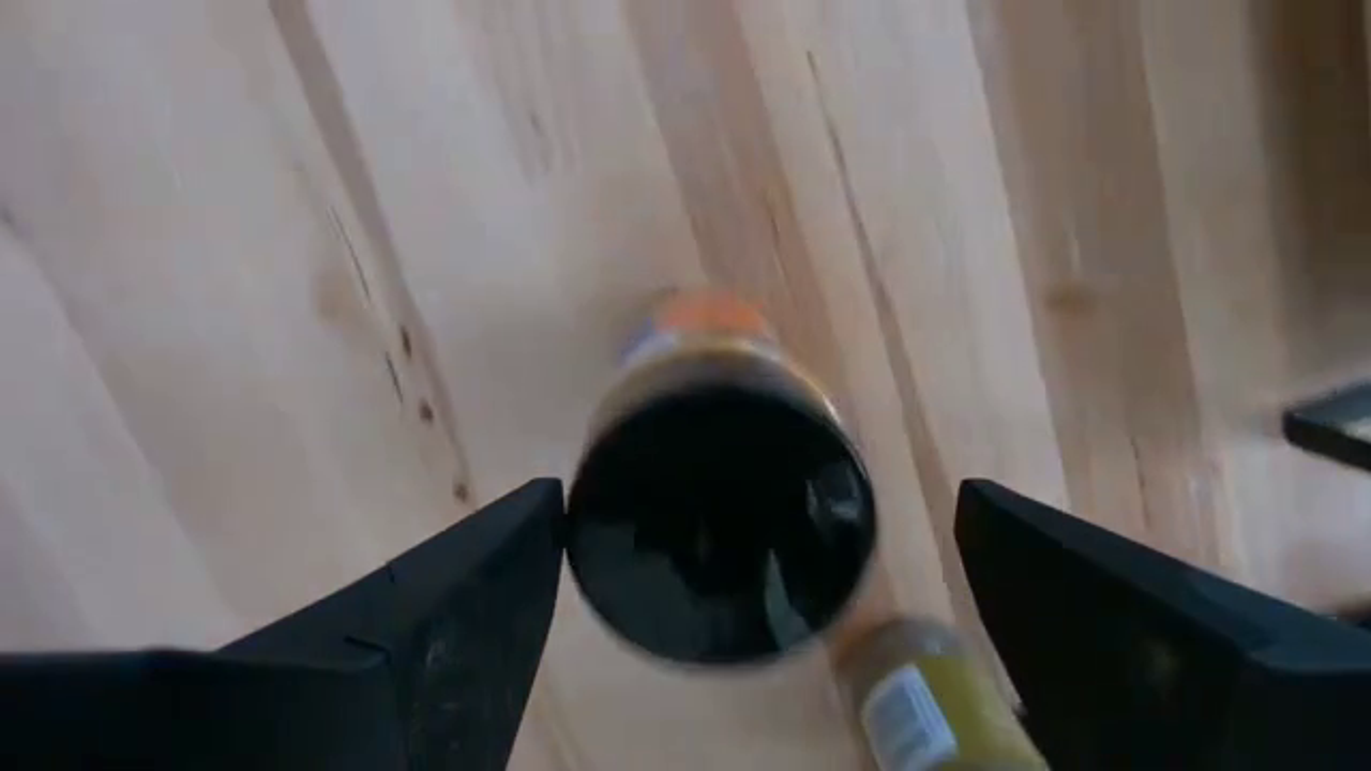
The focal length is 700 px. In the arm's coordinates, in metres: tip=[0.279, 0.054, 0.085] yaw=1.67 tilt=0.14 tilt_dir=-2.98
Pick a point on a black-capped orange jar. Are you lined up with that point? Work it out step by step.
Black-capped orange jar: pixel (720, 504)
Spot straight below the gripper: (766, 506)
Error right in the picture: about -0.008 m
Error up in the picture: about 0.004 m
Picture right, in the arm's axes = (cos(yaw), sin(yaw)) = (cos(1.67), sin(1.67)) = (-0.099, 0.995)
Picture up, in the arm's axes = (-sin(yaw), cos(yaw)) = (-0.995, -0.099)
Move = error right * picture right + error up * picture up = -0.008 * (-0.099, 0.995) + 0.004 * (-0.995, -0.099) = (-0.003, -0.008) m
Target = tip + move = (0.279, 0.054) + (-0.003, -0.008) = (0.276, 0.046) m
Distance to move = sqrt((-0.003)^2 + (-0.008)^2) = 0.009 m
Lined up (within 0.02 m)? 0.009 < 0.02, so yes
